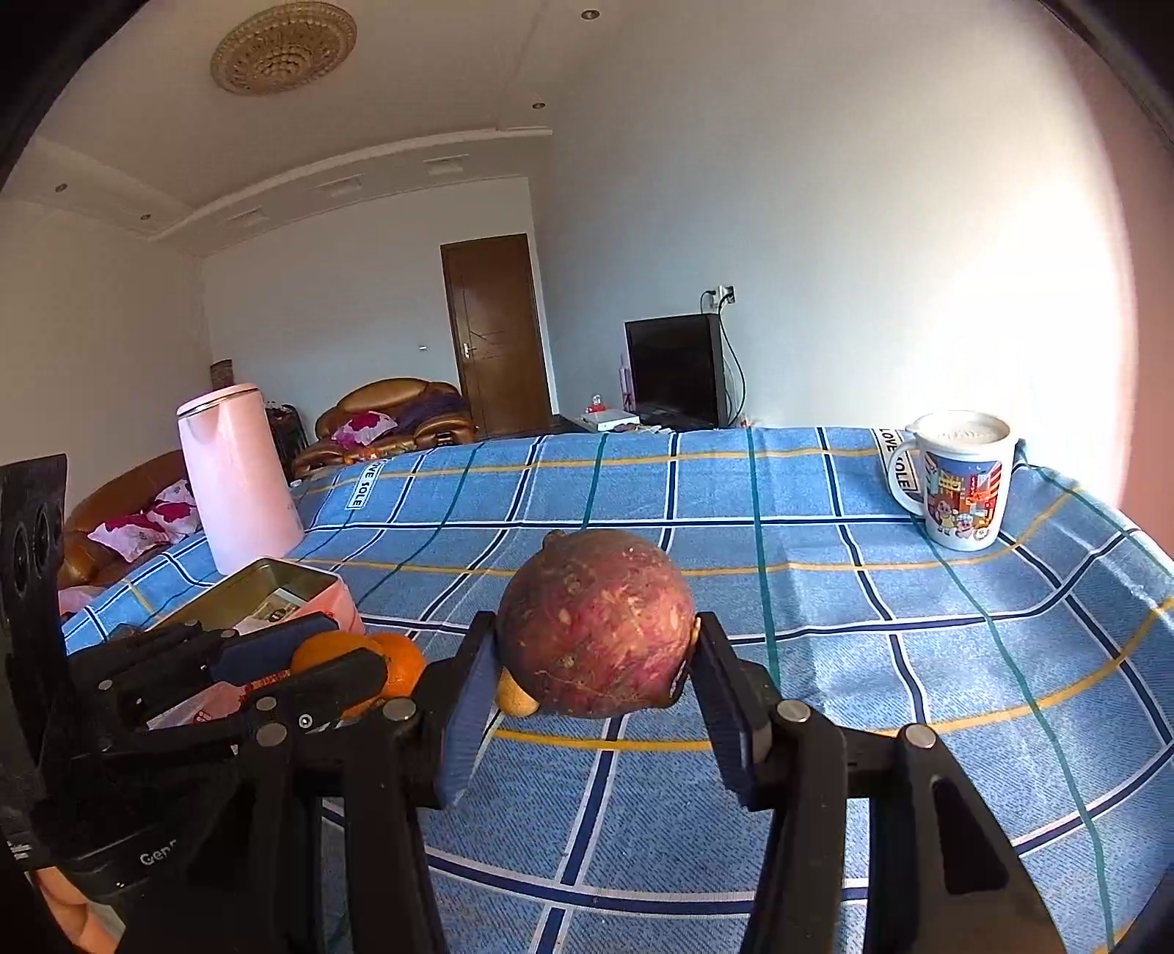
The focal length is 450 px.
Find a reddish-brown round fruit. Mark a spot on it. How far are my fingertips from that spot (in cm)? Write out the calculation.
Where the fingertips would meet: pixel (596, 630), depth ≈ 12.9 cm
Reddish-brown round fruit: pixel (597, 620), depth ≈ 9.4 cm
Ahead = object depth - fingertip depth = 9.4 - 12.9 = -3.5 cm
Right of the fingertips ≈ 0.0 cm
Down from the fingertips ≈ -1.2 cm
Total distance = √(ahead² + right² + down²) = √((-3.5)² + 0.0² + (-1.2)²) = 3.7 cm
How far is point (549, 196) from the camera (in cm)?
323.9
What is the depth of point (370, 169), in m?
2.695
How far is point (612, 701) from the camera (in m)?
0.096
